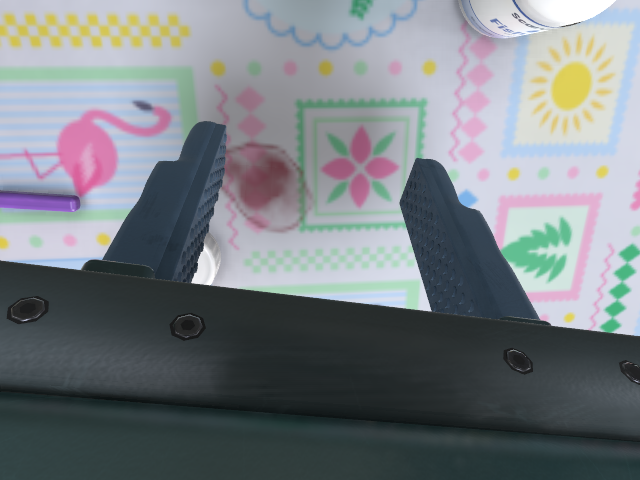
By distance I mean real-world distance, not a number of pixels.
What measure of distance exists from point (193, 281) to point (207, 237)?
27mm

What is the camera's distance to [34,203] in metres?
0.234

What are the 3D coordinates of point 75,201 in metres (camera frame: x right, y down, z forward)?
(-0.137, -0.022, 0.238)

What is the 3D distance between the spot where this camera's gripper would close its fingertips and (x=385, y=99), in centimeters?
11.1

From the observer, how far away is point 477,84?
0.241m

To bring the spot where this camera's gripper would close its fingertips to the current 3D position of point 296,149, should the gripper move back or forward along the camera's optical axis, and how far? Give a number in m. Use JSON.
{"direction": "forward", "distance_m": 0.095}

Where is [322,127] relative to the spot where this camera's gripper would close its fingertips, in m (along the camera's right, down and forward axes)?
(0.002, -0.038, 0.092)

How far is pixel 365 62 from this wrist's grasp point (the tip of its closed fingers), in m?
0.111

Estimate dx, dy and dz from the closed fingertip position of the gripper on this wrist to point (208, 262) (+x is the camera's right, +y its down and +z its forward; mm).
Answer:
(-64, 39, 95)

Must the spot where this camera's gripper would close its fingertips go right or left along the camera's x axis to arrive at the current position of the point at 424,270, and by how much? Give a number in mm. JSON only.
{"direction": "right", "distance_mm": 31}

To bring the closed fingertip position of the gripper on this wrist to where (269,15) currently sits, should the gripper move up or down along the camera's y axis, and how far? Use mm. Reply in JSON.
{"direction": "up", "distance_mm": 91}

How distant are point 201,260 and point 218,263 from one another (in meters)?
0.012

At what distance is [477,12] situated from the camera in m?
0.209

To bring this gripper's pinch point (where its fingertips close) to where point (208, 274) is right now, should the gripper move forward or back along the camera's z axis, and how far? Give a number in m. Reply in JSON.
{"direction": "forward", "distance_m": 0.098}

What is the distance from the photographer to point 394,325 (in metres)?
0.067

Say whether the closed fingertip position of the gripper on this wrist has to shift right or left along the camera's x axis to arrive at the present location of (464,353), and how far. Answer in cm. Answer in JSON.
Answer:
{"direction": "right", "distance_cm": 2.3}

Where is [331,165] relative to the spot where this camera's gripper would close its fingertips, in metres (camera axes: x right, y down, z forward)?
(0.007, -0.018, 0.100)

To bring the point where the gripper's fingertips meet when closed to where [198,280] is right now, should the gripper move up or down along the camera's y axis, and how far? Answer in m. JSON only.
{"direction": "down", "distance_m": 0.050}

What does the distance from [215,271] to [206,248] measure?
1.6cm

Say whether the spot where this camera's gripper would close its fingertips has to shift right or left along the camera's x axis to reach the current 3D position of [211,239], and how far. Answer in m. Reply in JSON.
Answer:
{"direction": "left", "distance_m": 0.065}
